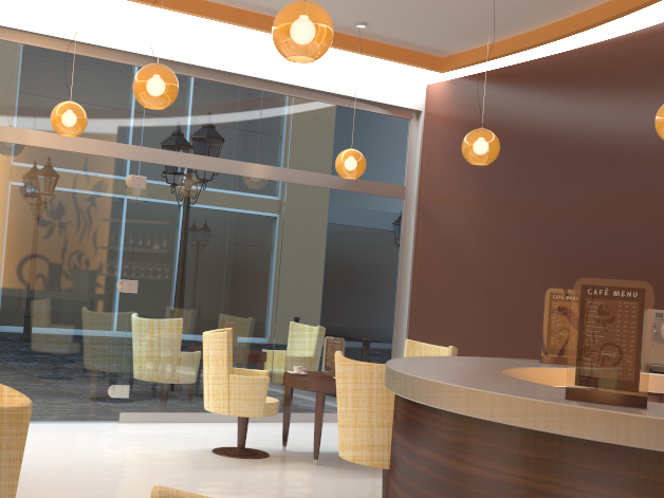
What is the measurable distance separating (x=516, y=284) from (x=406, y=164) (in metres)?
2.14

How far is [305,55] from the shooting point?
4.45m

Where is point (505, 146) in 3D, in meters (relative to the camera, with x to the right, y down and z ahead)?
(1.72, -1.02, 9.53)

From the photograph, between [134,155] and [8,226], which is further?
[134,155]

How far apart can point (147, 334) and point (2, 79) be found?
2.70 meters

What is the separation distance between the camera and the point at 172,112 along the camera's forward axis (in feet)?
29.7

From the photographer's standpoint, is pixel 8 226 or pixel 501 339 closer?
pixel 8 226

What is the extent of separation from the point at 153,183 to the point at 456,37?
10.9 ft

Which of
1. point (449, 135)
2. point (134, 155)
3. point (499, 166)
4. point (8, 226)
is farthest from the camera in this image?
point (449, 135)

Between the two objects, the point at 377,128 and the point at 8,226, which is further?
the point at 377,128

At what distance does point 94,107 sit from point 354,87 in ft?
9.56

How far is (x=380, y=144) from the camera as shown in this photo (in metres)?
10.4

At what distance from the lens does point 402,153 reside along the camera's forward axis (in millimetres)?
10606

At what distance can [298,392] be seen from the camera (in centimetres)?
986

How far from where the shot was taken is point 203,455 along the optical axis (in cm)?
752

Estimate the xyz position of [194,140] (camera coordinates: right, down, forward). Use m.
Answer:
(-1.36, -1.07, 9.17)

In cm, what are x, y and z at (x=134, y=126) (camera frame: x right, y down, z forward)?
(-188, -117, 883)

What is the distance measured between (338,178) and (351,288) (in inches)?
47.2

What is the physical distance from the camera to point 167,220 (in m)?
9.02

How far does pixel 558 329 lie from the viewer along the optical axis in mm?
5278

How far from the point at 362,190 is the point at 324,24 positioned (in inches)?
232

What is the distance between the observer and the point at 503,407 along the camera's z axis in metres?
3.22

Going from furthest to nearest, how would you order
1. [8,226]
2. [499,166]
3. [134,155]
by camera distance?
[499,166] > [134,155] > [8,226]
